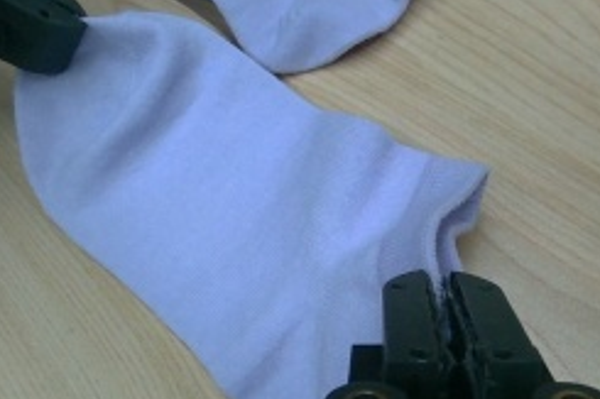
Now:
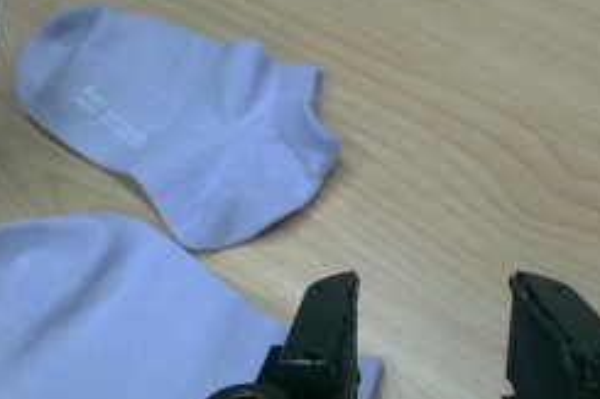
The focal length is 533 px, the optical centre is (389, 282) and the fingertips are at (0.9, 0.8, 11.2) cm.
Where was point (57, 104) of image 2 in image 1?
out of view
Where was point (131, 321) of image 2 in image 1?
[208, 139]
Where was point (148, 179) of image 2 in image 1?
out of view
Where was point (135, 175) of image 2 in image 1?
out of view
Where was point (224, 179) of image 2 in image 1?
out of view
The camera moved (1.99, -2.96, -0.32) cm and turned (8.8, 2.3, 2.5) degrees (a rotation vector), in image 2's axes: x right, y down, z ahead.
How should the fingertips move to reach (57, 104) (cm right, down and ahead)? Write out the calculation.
Match in image 1: out of view, so can't triangulate
Depth ≈ 23.2 cm
Right of the camera ≈ -14.6 cm
Down from the camera ≈ -7.9 cm
From the fingertips = (right, down, depth) - fingertips = (-14.6, -7.9, 23.2) - (0.9, 0.8, 11.2) = (-15.5, -8.7, 12.0) cm
Would closing now pinch that exact spot? no
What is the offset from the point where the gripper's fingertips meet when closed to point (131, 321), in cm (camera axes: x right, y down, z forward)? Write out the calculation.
Match in image 1: (208, 139)
Lens distortion: small
Without the rotation = (208, 139) rotated by (-8.8, -2.3, -2.5) degrees = (185, 231)
Shift in y = 231 - 321 = -90 px
Pixels from centre = 231 - 282 = -51 px
Depth = (focal length · move down - pixels from centre · move ahead) / shift = (533 · (-2.96) - (-51) · (-0.32)) / (-90) = (-1577.68 - 16.32) / (-90) = -1594 / (-90) = 17.7 cm
Right of the camera = (x - centre x) · depth / focal length = (131 - 389) · 17.7 / 533 = -8.6 cm
Down from the camera = (y - centre y) · depth / focal length = (321 - 282) · 17.7 / 533 = 1.3 cm
From the fingertips = (right, down, depth) - fingertips = (-8.6, 1.3, 17.7) - (0.9, 0.8, 11.2) = (-9.5, 0.5, 6.5) cm
Would closing now pinch that exact spot? no
